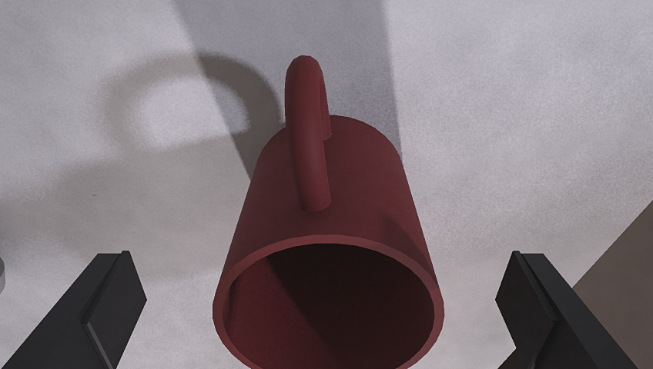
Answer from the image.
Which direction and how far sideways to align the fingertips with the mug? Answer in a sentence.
With respect to the gripper tips, the lateral displacement of the mug is 0.2 cm right.
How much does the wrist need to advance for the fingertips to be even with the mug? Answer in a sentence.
In the pointing direction, the distance still to close between the jaws and the mug is 5.8 cm.
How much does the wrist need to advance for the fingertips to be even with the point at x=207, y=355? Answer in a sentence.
The forward distance from the fingertips along the approach axis to the point at x=207, y=355 is 8.7 cm.
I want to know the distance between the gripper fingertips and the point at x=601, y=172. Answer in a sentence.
The point at x=601, y=172 sits 16.0 cm from the gripper's fingertips.
